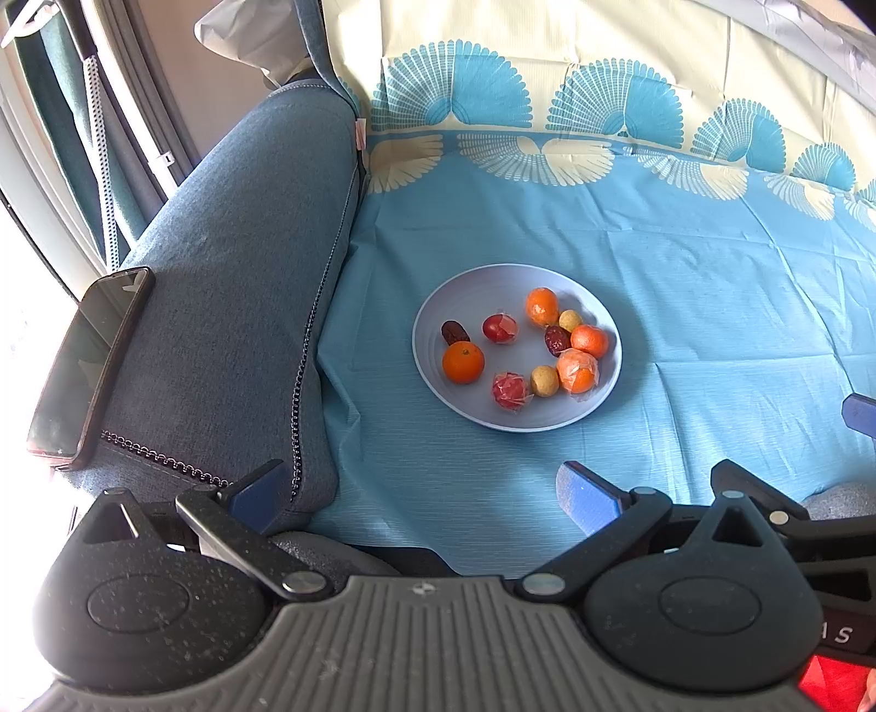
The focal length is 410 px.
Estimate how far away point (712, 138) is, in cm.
54.9
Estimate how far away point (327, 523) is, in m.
0.29
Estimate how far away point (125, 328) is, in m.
0.23
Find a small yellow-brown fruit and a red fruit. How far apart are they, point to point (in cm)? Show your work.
Small yellow-brown fruit: pixel (546, 382), depth ~ 34.5 cm
Red fruit: pixel (500, 327), depth ~ 37.9 cm
Offset in the image plane ~ 6.1 cm
Depth offset = 37.9 - 34.5 = 3.4 cm
Distance = sqrt(offset in the image plane**2 + depth offset**2) = sqrt(6.1**2 + 3.4**2) = 7.0 cm
